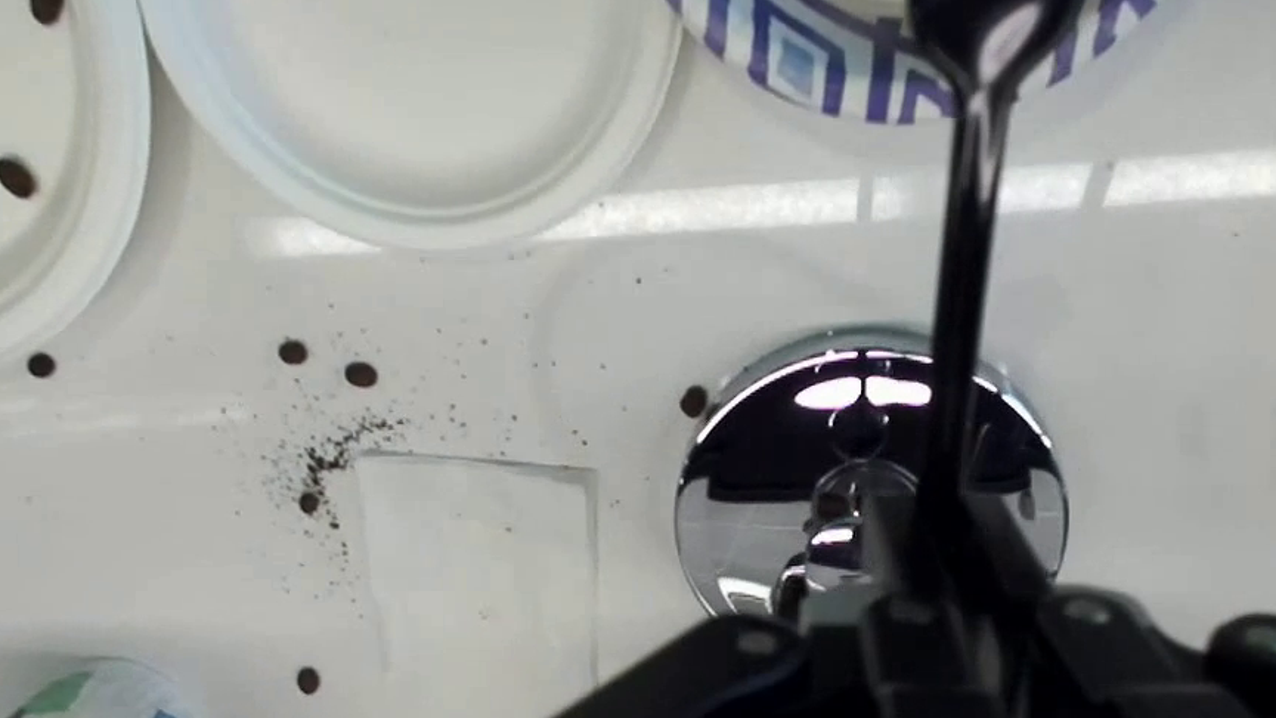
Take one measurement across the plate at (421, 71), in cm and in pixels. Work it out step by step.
Physical size ≈ 13.8 cm
Edges: (177, 89), (665, 89)
Size in the image = 665 - 177 = 488 px
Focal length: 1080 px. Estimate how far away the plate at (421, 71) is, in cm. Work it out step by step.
Distance = focal length × physical size / size in the image = 1080 × 13.8 / 488 = 30.5 cm
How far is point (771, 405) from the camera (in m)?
0.338
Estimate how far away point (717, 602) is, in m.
0.369
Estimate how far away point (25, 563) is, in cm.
40.2
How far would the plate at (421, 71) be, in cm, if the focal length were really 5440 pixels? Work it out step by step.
Distance = focal length × physical size / size in the image = 5440 × 13.8 / 488 = 153.8 cm
